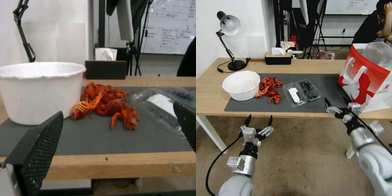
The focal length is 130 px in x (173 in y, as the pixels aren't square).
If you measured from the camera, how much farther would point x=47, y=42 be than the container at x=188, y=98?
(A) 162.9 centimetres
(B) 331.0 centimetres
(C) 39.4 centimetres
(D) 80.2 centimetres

(C) 39.4 centimetres

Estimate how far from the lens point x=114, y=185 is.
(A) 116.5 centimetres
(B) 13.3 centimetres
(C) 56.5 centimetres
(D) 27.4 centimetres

(A) 116.5 centimetres

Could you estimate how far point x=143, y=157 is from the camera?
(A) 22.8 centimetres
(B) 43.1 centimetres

(A) 22.8 centimetres

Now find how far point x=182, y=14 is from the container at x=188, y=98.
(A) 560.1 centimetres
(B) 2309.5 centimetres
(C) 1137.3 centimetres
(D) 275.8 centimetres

(D) 275.8 centimetres

